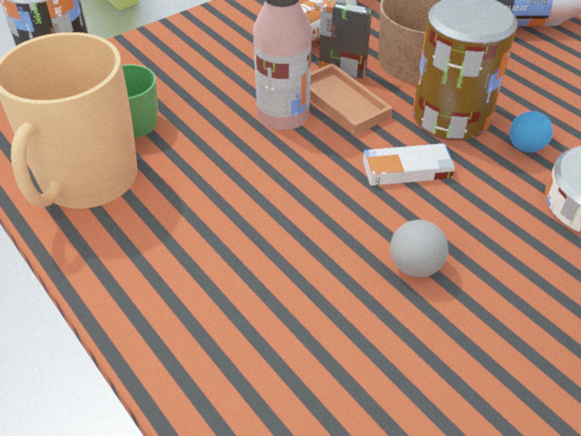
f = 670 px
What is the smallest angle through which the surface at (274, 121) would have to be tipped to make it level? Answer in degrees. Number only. 90
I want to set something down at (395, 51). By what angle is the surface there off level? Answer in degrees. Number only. 86
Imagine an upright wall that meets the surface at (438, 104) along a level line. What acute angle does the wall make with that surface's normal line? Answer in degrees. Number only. 90
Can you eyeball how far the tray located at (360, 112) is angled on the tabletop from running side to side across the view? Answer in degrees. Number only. 54
